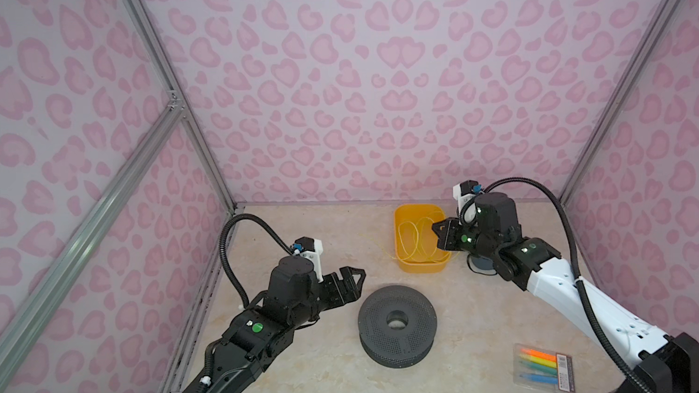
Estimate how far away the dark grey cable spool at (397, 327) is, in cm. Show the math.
Edges: (358, 327), (436, 327)
Actual size: about 19.5 cm
Size in the image = 436 - 358 = 78 px
Focal length: about 350 px
Depth = focal length * actual size / size in the image = 350 * 19.5 / 78 = 87.5 cm
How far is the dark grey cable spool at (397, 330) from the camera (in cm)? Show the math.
Edges: (397, 291), (397, 368)
Actual size: about 19.0 cm
Size in the image = 368 - 291 = 77 px
Depth = focal length * actual size / size in the image = 350 * 19.0 / 77 = 86.4 cm
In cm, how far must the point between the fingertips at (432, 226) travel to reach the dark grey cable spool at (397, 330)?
27.4
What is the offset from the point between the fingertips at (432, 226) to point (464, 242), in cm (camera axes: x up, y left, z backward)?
-3.3, -4.5, 11.8
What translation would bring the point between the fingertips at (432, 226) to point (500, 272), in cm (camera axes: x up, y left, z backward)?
-8.3, -8.3, 20.8
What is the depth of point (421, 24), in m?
0.844
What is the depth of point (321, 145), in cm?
108.8
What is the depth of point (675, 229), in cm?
81.6
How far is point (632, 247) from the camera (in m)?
0.954
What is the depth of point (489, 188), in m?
0.698
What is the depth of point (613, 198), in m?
1.026
